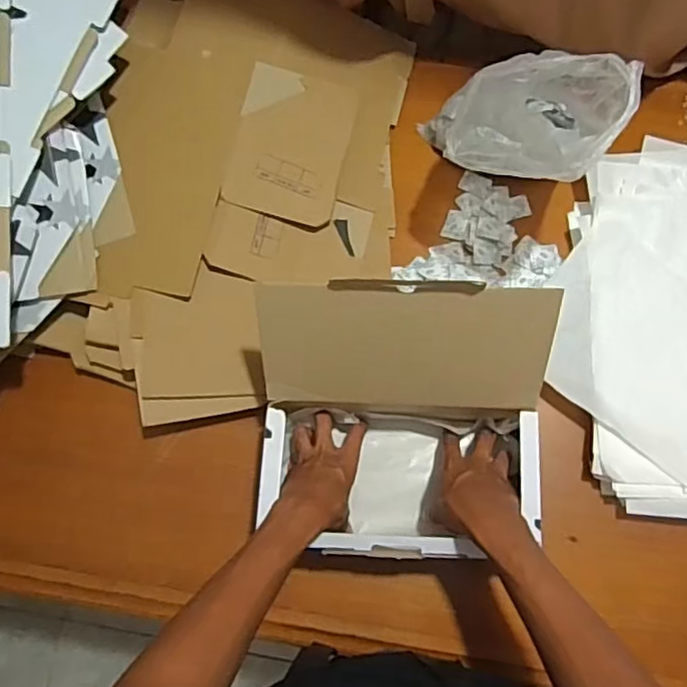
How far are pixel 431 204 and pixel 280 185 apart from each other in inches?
7.76

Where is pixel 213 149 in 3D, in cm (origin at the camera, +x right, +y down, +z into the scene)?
(-15.4, -23.0, 72.3)

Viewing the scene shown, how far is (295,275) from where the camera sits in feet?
2.43

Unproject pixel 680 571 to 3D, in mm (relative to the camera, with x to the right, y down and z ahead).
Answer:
(373, 252, 675)

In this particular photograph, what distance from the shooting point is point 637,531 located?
685 millimetres

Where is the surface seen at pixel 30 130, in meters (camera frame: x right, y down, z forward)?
(-0.334, -0.227, 0.652)

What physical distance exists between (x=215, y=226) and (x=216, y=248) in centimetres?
2.6

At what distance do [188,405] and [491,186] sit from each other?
467 millimetres

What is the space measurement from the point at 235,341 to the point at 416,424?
9.00 inches

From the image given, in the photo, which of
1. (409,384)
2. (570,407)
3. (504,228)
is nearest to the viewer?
(409,384)

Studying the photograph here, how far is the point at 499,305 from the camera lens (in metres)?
0.55

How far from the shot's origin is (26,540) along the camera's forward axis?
747mm

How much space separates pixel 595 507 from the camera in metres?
0.69

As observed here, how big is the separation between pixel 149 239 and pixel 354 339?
29.2 centimetres

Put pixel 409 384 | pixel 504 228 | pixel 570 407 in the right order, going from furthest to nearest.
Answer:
pixel 504 228 > pixel 570 407 > pixel 409 384

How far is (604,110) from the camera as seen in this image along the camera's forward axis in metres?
0.56

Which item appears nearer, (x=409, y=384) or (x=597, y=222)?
(x=409, y=384)

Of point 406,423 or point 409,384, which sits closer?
point 409,384

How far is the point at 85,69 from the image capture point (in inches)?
26.73

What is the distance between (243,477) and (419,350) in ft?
0.92

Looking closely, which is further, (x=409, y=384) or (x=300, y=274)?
(x=300, y=274)

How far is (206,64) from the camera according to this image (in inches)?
29.39

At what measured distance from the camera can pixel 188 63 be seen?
0.75 m
